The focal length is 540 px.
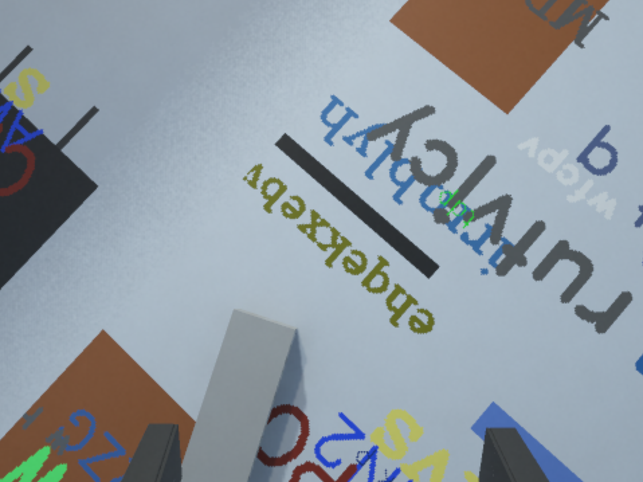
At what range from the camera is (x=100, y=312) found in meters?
0.240

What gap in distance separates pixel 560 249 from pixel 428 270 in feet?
0.190

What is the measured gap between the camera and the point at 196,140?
0.813 ft

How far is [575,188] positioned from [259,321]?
0.494 ft

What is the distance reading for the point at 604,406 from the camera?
0.764 feet

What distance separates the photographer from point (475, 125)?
0.810 feet

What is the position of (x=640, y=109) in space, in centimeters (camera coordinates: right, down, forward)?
(14.4, -5.9, 24.7)

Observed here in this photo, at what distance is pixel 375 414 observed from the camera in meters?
0.234

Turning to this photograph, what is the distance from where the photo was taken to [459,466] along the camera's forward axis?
0.231m

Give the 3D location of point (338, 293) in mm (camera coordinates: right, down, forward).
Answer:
(7, 23, 239)

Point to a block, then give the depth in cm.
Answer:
[234, 416], 21.9 cm

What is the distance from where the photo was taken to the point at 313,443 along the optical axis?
0.233 m

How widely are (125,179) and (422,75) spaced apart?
0.481 ft

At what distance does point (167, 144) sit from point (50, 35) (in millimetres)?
83

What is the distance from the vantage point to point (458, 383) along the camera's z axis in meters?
0.235
